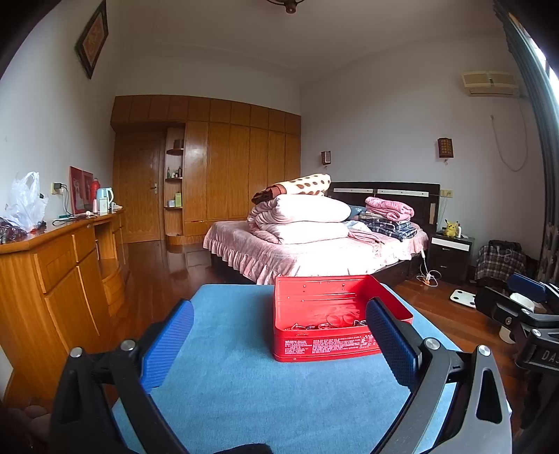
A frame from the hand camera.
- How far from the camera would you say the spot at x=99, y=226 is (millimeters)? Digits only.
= 1317
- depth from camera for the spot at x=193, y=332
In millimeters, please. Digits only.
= 372
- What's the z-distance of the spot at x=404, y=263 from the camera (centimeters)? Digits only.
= 174.1
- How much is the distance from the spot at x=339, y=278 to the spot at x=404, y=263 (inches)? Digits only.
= 62.3
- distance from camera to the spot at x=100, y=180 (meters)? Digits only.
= 2.213
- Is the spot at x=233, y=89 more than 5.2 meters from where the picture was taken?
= No.
